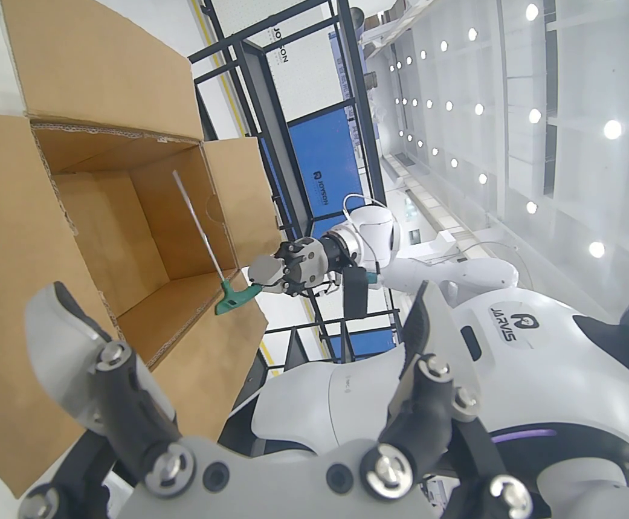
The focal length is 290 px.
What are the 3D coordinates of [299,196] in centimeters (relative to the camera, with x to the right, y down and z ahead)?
(-6.8, -28.9, 134.3)

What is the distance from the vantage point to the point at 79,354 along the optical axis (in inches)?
2.92

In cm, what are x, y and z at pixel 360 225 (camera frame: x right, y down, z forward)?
(7.7, -5.7, 50.5)

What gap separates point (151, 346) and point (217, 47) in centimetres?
95.6

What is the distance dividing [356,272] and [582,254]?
5.170m

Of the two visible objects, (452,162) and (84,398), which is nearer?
(84,398)

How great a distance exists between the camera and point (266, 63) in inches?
46.87

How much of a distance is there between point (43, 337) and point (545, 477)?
0.519 m

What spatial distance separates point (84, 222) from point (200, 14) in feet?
10.170

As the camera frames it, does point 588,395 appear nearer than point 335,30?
Yes

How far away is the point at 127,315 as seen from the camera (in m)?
0.403

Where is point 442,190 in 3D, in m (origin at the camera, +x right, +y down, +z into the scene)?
(2.555, -1.375, 6.137)

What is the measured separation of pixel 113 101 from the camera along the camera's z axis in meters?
0.264

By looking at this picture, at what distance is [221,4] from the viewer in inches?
97.65

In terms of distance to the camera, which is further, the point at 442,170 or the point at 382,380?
the point at 442,170

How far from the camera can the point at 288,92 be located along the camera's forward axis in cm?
284.9

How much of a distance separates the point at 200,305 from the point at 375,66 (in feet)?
21.961

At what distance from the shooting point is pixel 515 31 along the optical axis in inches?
157.10

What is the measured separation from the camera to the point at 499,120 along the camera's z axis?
467.6 cm

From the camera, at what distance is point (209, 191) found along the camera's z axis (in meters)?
0.489

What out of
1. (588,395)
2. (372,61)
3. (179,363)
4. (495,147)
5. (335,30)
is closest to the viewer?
(179,363)

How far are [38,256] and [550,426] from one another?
537mm

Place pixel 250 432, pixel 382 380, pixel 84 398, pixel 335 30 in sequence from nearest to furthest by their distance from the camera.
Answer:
pixel 84 398 → pixel 382 380 → pixel 250 432 → pixel 335 30
